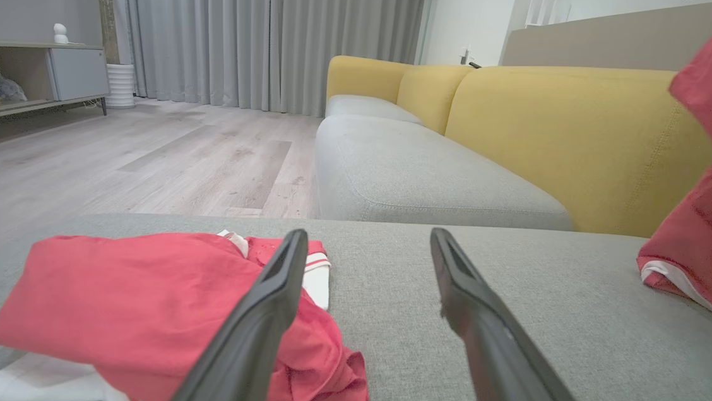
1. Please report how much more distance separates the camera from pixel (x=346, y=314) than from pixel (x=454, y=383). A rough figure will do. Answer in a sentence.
It's 5 centimeters deeper.
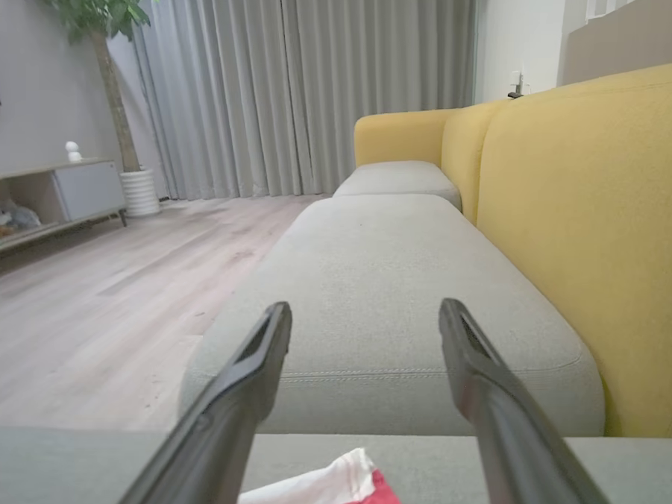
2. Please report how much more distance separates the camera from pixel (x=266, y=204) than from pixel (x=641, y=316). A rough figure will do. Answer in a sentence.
It's 284 centimeters deeper.
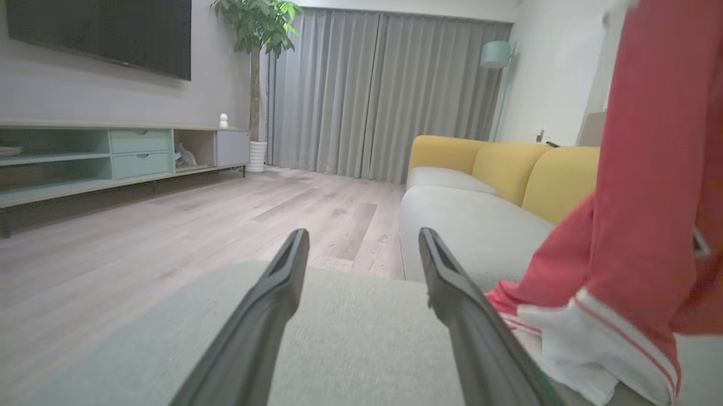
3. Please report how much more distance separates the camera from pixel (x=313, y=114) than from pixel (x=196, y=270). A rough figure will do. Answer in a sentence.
It's 255 centimeters deeper.
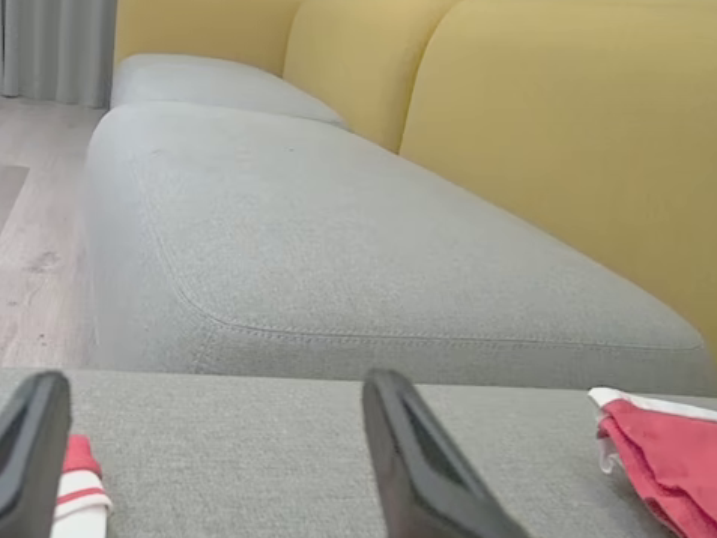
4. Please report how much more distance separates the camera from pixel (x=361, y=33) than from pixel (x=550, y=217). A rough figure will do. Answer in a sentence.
It's 84 centimeters deeper.
